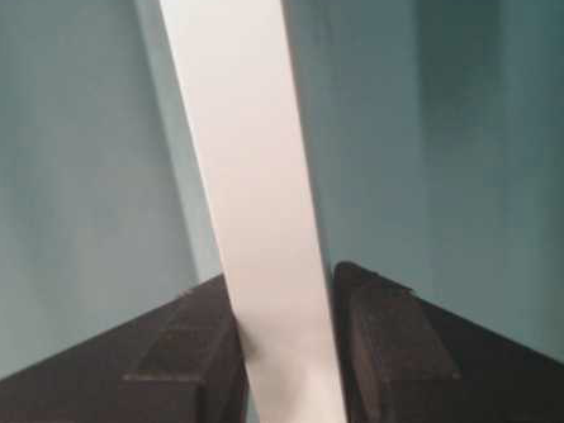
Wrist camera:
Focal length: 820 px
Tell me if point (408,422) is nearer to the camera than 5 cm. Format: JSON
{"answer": false}
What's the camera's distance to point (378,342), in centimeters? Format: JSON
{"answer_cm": 10.6}
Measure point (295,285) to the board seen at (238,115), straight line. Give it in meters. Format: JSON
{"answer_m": 0.026}
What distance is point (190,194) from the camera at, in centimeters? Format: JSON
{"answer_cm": 33.8}
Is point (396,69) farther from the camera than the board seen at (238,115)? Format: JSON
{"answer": true}
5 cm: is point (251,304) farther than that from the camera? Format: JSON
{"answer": true}
